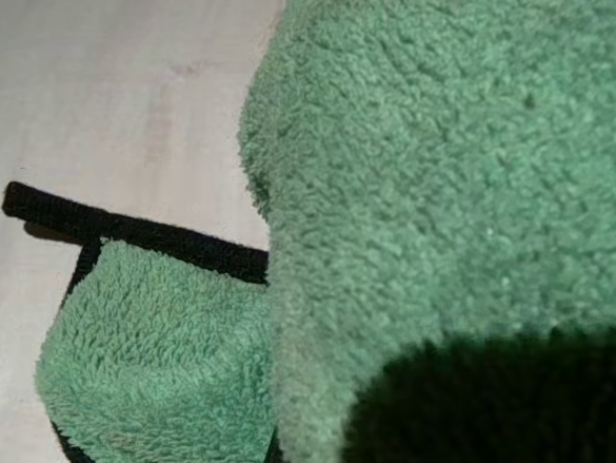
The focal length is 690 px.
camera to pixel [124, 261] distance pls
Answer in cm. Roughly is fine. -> About 16 cm from the camera.
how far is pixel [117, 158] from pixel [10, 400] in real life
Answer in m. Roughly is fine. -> The distance is about 0.06 m.
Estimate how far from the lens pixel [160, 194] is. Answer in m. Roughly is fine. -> About 0.17 m.
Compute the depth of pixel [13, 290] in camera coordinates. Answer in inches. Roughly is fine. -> About 6 in from the camera.
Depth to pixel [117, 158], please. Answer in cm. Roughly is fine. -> It's roughly 18 cm from the lens.
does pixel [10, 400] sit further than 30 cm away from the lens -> no
